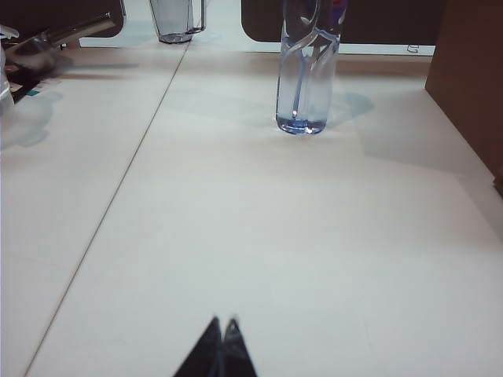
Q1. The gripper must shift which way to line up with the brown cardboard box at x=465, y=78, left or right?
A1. right

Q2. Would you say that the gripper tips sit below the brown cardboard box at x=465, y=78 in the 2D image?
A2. yes

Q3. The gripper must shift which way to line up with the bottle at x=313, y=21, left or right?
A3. right

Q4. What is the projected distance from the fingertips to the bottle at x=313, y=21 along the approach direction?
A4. 318 mm

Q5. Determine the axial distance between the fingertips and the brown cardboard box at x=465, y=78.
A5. 372 mm

